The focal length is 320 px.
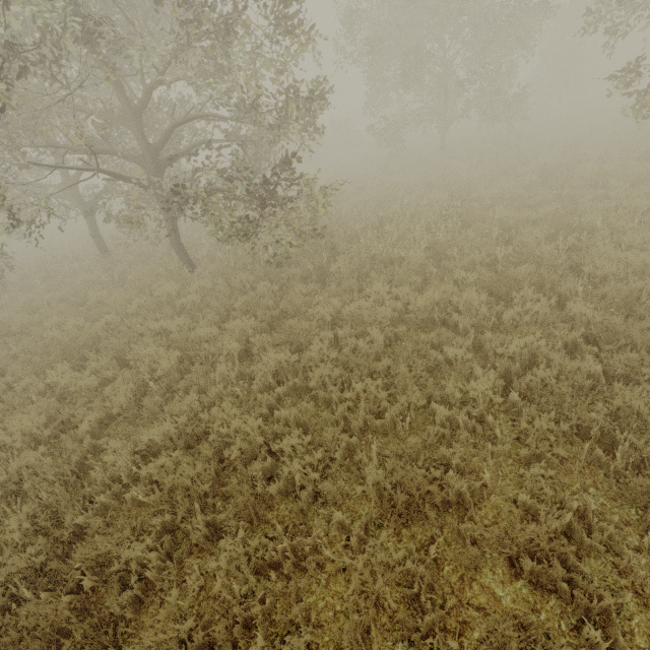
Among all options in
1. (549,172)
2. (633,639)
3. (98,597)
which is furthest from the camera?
(549,172)

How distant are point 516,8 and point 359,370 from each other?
54.8ft

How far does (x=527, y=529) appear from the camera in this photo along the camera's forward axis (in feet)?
8.45

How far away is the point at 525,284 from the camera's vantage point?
587cm

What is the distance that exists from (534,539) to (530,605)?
501 mm

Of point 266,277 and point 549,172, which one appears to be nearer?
point 266,277

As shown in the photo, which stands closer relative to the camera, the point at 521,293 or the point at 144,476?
the point at 144,476

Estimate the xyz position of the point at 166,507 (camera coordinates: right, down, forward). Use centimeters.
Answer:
(-184, 211, 377)

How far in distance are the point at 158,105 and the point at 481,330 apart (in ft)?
37.8

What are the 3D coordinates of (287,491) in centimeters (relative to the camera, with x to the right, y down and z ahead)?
(-45, 201, 393)

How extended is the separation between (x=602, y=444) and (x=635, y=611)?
1.60 m

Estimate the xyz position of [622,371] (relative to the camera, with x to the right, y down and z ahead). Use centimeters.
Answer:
(372, 58, 407)

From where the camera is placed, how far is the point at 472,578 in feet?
9.60

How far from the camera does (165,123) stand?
36.0 feet

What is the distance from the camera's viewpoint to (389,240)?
8.45 meters

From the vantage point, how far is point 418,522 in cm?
339

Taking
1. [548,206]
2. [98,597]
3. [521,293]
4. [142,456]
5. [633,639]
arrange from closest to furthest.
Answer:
[633,639] → [98,597] → [142,456] → [521,293] → [548,206]

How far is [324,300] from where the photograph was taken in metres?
7.42

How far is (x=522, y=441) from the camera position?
390 cm

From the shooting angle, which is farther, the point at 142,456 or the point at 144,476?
the point at 142,456

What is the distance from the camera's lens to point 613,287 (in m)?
4.98

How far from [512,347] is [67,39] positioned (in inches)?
348

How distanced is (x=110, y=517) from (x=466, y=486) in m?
4.37
